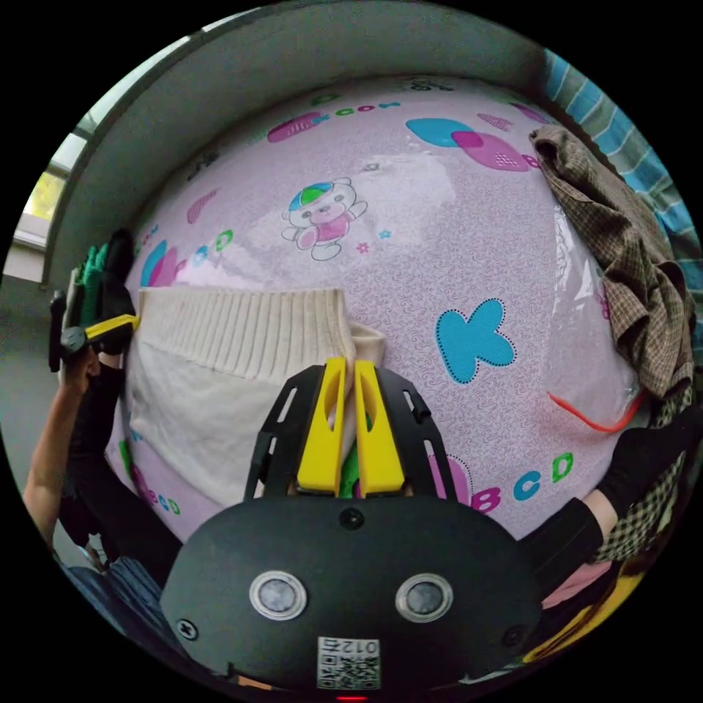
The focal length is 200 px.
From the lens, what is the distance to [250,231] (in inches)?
9.00

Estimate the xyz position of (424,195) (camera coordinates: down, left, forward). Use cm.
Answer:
(-18.8, -8.3, 18.6)

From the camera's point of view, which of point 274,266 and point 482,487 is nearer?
point 482,487

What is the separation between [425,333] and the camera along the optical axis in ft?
0.587

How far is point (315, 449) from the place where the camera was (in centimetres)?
6.7

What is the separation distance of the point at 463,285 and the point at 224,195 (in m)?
0.405

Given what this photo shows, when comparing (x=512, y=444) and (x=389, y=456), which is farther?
(x=512, y=444)

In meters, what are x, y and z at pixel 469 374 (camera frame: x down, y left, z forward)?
(0.016, -0.106, 0.169)

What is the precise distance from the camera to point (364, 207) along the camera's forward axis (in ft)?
0.650

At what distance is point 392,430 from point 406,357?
0.114 meters

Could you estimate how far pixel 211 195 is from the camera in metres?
0.262

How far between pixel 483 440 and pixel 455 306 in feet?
0.428

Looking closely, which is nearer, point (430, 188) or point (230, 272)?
point (430, 188)

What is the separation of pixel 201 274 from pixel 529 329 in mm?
425

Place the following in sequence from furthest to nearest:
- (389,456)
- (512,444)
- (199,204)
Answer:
(199,204), (512,444), (389,456)

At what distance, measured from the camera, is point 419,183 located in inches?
7.37

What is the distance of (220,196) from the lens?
0.255 metres

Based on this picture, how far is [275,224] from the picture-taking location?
220 mm

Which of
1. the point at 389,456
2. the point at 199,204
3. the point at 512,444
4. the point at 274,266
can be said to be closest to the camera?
the point at 389,456

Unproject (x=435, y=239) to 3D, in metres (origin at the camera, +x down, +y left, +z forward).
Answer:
(-0.121, -0.085, 0.182)

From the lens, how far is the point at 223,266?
23.3 cm

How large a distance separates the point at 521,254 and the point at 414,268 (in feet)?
0.426

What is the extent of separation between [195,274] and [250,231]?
11.4 cm
